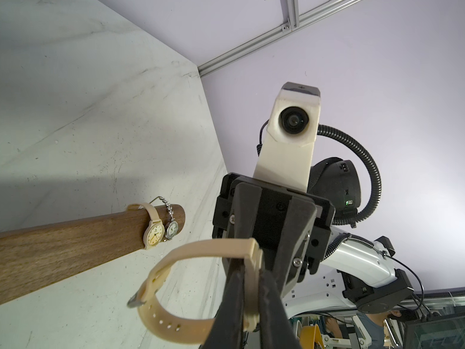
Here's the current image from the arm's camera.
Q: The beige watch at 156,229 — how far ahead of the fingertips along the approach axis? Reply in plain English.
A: Around 15.4 cm to go.
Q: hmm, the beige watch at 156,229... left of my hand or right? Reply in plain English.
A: I'm going with left.
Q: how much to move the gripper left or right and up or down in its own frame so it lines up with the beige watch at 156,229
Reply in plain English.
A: Go 13.8 cm left and 11.2 cm down.
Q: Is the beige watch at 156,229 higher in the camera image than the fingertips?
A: Yes.
